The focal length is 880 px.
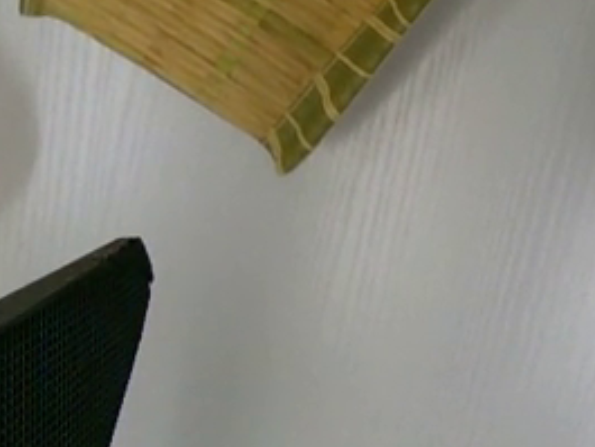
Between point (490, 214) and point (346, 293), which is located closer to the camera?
point (490, 214)

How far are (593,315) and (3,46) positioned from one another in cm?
26.8

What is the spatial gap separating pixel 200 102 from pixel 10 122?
110 mm

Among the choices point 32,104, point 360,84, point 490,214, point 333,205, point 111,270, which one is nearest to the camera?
point 111,270

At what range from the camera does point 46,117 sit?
1.281ft

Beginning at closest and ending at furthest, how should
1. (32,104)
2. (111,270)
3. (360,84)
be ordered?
(111,270) < (360,84) < (32,104)

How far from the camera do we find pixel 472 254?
33.7 cm

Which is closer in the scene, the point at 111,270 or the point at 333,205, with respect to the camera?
the point at 111,270

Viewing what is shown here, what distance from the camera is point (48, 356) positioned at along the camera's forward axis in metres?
0.118

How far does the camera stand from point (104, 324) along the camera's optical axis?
13.6cm

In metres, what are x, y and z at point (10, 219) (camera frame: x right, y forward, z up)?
(-0.125, 0.411, 0.003)

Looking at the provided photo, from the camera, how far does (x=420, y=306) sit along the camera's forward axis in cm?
35.0

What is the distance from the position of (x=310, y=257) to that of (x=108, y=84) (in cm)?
11.0

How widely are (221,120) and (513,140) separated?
11.8cm

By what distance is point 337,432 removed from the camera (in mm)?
379

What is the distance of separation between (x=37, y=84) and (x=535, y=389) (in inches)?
9.53

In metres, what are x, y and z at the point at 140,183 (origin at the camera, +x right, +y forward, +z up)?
(-0.065, 0.382, 0.018)

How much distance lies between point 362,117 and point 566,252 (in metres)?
0.093

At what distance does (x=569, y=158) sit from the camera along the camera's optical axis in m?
0.313

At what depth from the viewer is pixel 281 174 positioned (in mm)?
322

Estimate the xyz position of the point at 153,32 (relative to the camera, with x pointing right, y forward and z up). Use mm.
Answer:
(-53, 334, 72)

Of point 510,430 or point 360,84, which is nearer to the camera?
point 360,84

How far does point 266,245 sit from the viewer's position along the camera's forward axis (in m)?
0.369
